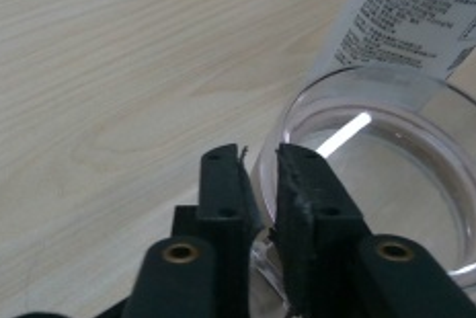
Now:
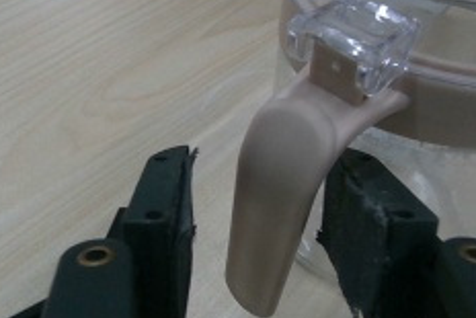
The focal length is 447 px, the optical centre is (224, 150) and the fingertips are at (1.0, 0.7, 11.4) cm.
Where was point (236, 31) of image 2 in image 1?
[224, 94]
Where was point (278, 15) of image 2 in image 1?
[265, 82]
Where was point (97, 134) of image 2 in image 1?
[82, 182]
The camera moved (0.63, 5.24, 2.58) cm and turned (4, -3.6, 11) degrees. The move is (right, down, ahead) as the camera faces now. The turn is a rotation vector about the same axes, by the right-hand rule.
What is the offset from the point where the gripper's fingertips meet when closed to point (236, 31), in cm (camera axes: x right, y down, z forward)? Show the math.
In image 1: (224, 94)
Lens distortion: small
Without the rotation = (224, 94) rotated by (-4, 3.6, -11) degrees = (244, 124)
Parallax in y = 124 - 31 = 93 px
Pixels from centre = 124 - 150 = -26 px
Depth = (focal length * move down - pixels from centre * move ahead) / parallax = (447 * 5.24 - (-26) * 2.58) / 93 = (2342.28 - (-67.08)) / 93 = 2409.36 / 93 = 25.9 cm
Right of the camera = (x - centre x) * depth / focal length = (236 - 224) * 25.9 / 447 = 0.7 cm
Down from the camera = (y - centre y) * depth / focal length = (31 - 150) * 25.9 / 447 = -6.9 cm
From the fingertips = (right, down, depth) - fingertips = (0.7, -6.9, 25.9) - (1.0, 0.7, 11.4) = (-0.3, -7.6, 14.5) cm
Is that point where the fingertips would close? no
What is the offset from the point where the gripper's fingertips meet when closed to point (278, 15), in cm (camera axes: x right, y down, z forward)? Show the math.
In image 1: (265, 82)
Lens distortion: small
Without the rotation = (265, 82) rotated by (-4, 3.6, -11) degrees = (282, 104)
Parallax in y = 104 - 15 = 89 px
Pixels from centre = 104 - 150 = -46 px
Depth = (focal length * move down - pixels from centre * move ahead) / parallax = (447 * 5.24 - (-46) * 2.58) / 89 = (2342.28 - (-118.68)) / 89 = 2460.96 / 89 = 27.7 cm
Right of the camera = (x - centre x) * depth / focal length = (278 - 224) * 27.7 / 447 = 3.3 cm
Down from the camera = (y - centre y) * depth / focal length = (15 - 150) * 27.7 / 447 = -8.4 cm
From the fingertips = (right, down, depth) - fingertips = (3.3, -8.4, 27.7) - (1.0, 0.7, 11.4) = (2.3, -9.1, 16.3) cm
Is that point where the fingertips would close? no
